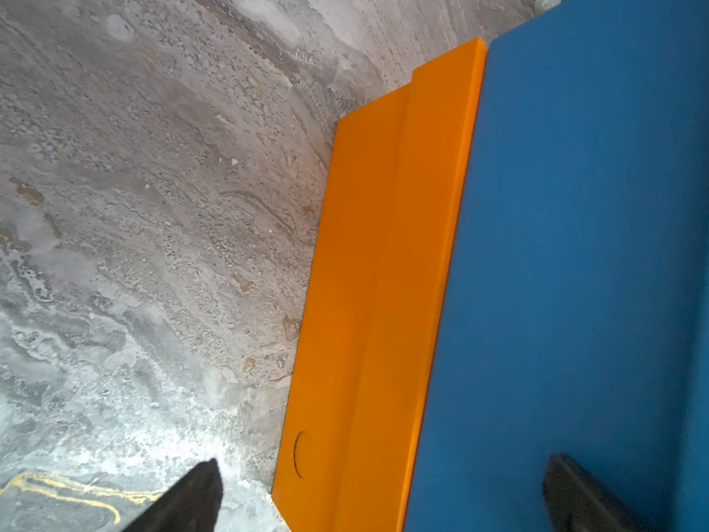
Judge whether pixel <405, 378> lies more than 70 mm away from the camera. yes
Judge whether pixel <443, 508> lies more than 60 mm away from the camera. yes
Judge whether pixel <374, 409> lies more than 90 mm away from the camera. yes
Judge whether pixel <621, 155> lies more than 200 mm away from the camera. no
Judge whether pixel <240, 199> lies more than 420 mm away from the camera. no
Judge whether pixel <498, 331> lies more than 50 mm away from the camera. yes
